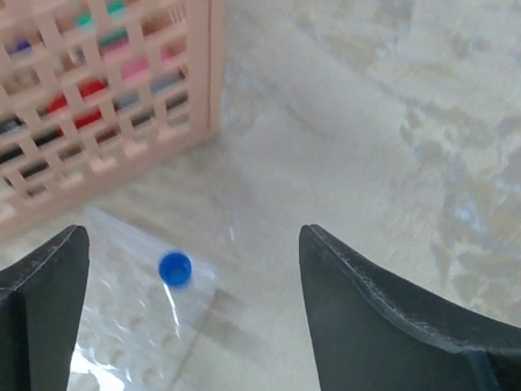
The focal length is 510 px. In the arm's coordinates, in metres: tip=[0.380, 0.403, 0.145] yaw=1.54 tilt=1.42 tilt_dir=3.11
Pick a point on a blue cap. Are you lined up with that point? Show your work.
Blue cap: at (173, 263)
Going straight down, the gripper lands at: (201, 340)
Gap right in the image ≈ -0.009 m
Gap up in the image ≈ 0.009 m
Image right, in the arm's axes = (cos(yaw), sin(yaw)) = (cos(1.54), sin(1.54)) = (0.031, 1.000)
Image up, in the arm's axes = (-sin(yaw), cos(yaw)) = (-1.000, 0.031)
Move = gap right × image right + gap up × image up = -0.009 × (0.031, 1.000) + 0.009 × (-1.000, 0.031) = (-0.009, -0.009) m
Target = tip + move = (0.380, 0.403) + (-0.009, -0.009) = (0.371, 0.394) m
Length of the move = √((-0.009)² + (-0.009)²) = 0.013 m
Lined up (within 0.02 m)? 0.013 < 0.02, so yes
